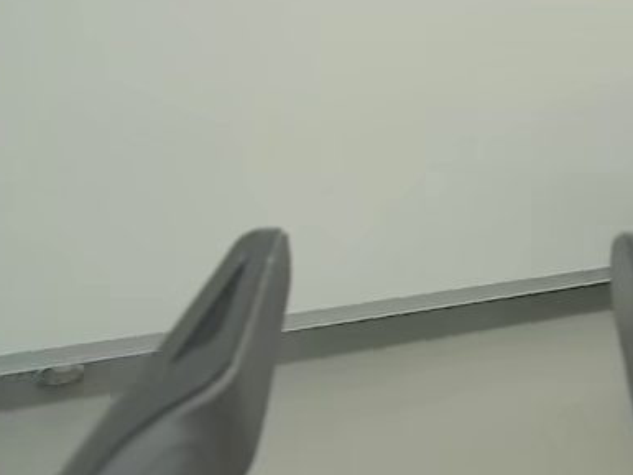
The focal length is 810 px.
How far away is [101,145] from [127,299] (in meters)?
0.141

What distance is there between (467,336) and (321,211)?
0.248 meters

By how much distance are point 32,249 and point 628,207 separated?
1.739 ft

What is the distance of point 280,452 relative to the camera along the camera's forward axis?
69.4 cm

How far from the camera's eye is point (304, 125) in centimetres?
61.5

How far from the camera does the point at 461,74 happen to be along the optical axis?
0.622 m

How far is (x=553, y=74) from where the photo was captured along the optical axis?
2.106 feet

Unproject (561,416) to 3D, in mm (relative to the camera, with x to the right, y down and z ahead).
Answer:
(231, 169, 732)

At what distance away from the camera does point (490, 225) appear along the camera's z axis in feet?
2.355

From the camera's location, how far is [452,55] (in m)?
0.609

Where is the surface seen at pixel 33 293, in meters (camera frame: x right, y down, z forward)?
(-0.212, 0.042, 0.641)

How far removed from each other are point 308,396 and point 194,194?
0.763 feet

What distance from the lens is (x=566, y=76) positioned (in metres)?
0.645

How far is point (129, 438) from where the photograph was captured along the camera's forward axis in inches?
3.07

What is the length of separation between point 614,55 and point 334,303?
0.327m

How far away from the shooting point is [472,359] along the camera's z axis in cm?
79.2

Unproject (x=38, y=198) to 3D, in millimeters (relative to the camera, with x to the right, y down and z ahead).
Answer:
(-194, -29, 597)
